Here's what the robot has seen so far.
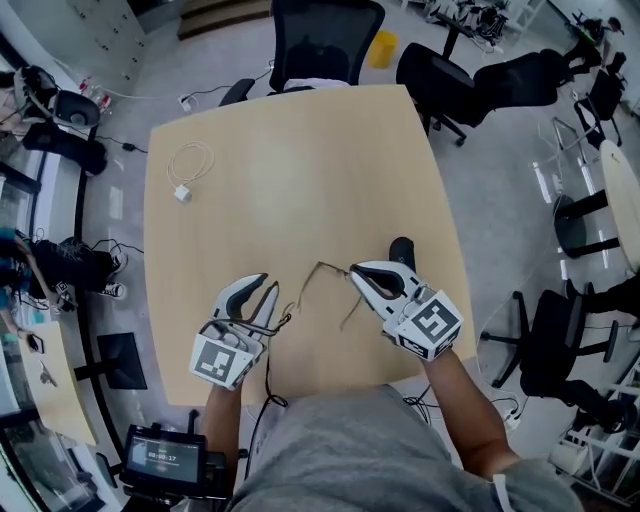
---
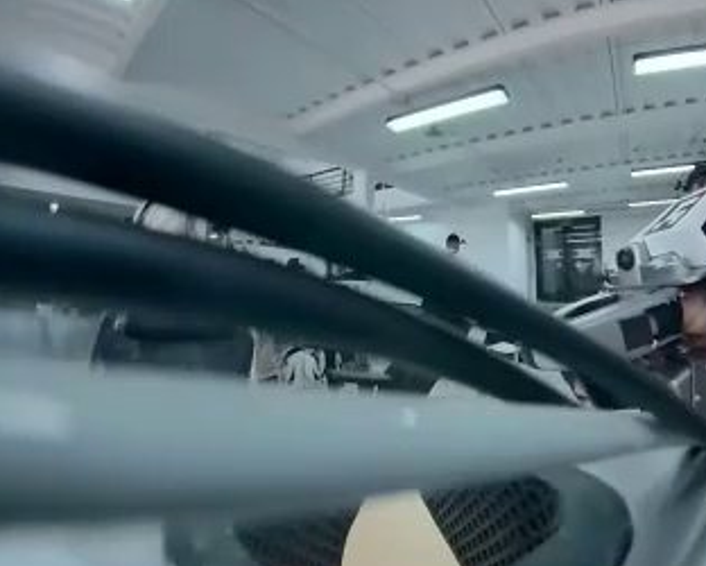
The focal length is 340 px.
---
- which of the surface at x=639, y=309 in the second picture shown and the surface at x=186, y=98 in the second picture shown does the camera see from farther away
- The surface at x=186, y=98 in the second picture shown.
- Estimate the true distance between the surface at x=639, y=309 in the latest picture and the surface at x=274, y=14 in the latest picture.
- About 2.68 m.
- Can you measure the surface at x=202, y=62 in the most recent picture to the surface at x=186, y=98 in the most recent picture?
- About 0.57 m.
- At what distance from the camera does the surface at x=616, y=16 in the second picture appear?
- About 1.43 m.
